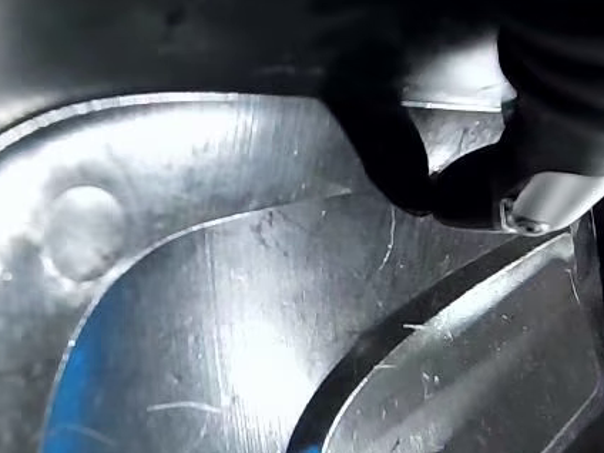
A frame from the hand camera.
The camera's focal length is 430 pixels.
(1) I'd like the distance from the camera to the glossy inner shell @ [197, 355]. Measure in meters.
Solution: 0.077 meters from the camera.
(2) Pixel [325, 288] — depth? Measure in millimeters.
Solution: Depth: 99 millimeters.
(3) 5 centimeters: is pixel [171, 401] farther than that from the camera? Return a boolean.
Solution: true
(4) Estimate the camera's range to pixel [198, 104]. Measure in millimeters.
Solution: The depth is 106 millimeters.
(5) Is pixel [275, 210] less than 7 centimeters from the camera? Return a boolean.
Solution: false
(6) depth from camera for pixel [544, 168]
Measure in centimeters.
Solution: Close to 7.1 centimeters.
